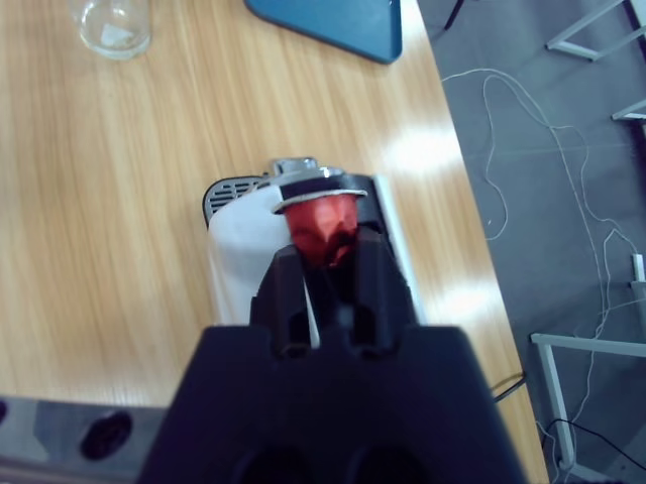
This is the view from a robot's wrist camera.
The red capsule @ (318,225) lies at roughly 112 millimeters from the camera.
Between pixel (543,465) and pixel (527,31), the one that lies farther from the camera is pixel (527,31).
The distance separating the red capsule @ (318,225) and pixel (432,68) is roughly 533 millimeters.
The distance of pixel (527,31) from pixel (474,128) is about 1097 millimeters.
